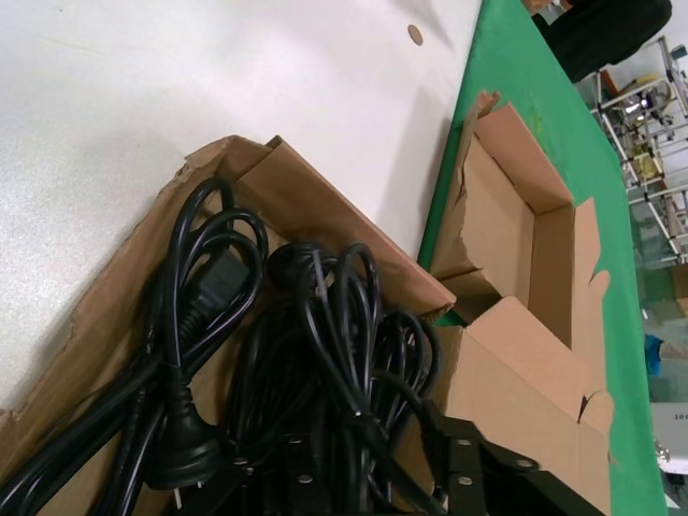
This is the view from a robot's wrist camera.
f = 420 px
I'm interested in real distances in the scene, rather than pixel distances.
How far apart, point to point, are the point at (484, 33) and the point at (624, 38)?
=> 1.734 metres
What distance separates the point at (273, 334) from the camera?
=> 0.245 metres
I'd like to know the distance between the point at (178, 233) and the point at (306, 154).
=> 0.152 metres
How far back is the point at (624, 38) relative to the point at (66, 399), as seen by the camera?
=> 1.679 metres
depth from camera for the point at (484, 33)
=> 0.624 metres
